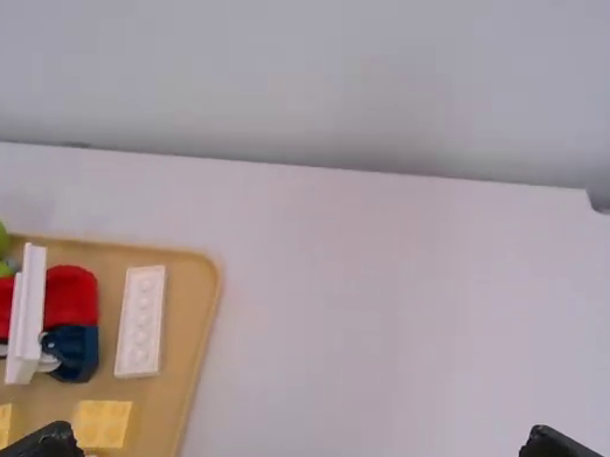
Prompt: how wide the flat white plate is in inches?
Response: ~1.4 in

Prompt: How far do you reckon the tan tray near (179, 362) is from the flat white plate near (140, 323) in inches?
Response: ~1.8 in

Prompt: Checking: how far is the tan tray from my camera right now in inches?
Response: ~13.8 in

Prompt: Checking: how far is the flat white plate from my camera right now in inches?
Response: ~14.2 in

